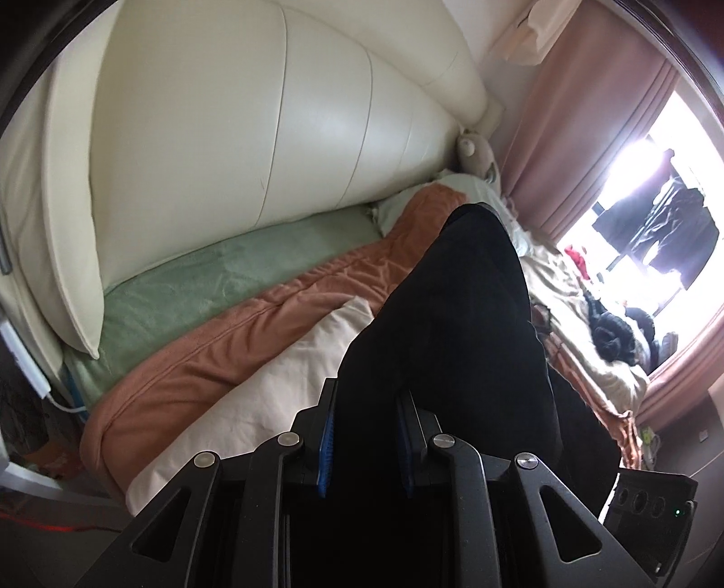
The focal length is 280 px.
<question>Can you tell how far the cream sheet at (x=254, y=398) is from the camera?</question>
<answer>24.6 centimetres.</answer>
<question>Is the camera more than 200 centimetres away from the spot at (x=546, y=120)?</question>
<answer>Nope.</answer>
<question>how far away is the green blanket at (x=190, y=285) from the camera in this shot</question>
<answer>33.3 centimetres.</answer>
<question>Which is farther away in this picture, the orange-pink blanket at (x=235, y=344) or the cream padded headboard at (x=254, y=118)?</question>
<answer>The orange-pink blanket.</answer>
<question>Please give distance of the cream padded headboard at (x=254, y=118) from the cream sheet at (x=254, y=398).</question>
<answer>30.0 centimetres.</answer>
